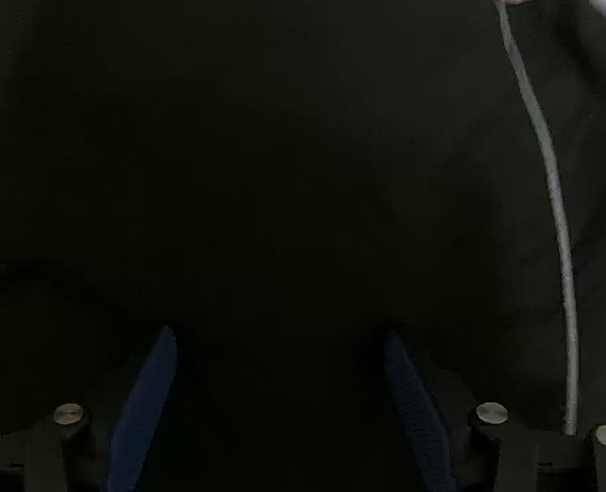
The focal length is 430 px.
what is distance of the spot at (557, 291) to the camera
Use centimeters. 13cm
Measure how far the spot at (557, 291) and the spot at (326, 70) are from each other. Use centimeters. 12cm
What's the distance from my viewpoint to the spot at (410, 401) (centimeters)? 10cm
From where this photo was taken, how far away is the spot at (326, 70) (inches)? 6in
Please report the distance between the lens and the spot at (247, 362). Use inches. 5in
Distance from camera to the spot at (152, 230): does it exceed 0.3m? No
